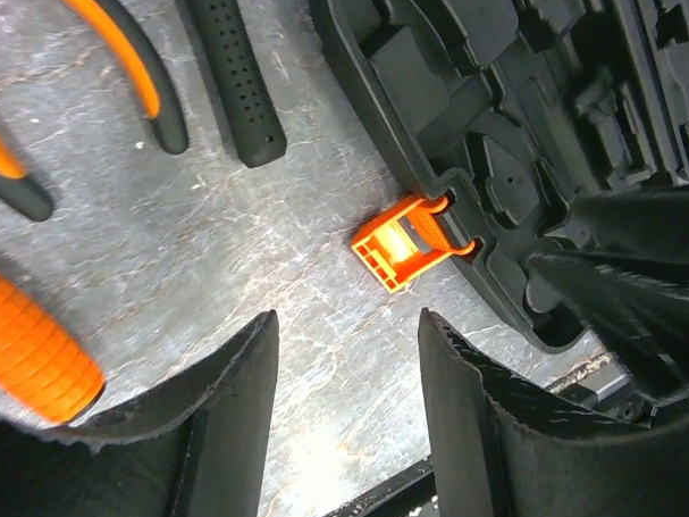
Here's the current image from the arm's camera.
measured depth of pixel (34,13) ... 16.4 cm
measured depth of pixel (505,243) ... 26.5 cm
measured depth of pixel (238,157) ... 20.6 cm
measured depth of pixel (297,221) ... 22.5 cm
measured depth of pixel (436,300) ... 27.5 cm
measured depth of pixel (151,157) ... 19.1 cm
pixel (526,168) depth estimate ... 26.3 cm
